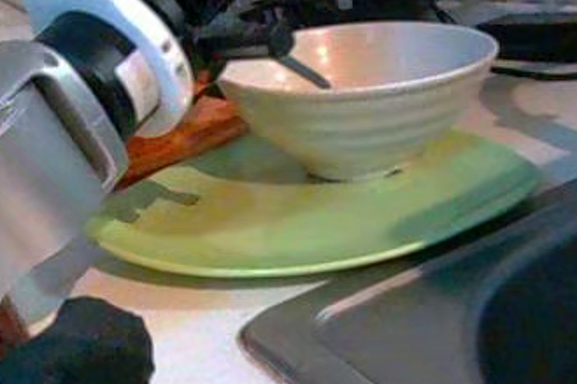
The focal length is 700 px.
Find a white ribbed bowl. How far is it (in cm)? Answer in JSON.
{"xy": [353, 95], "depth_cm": 34.0}
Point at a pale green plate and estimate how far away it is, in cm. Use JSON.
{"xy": [304, 221], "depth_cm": 36.4}
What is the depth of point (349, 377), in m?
0.25
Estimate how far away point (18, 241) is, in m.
0.23
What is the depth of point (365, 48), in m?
0.46
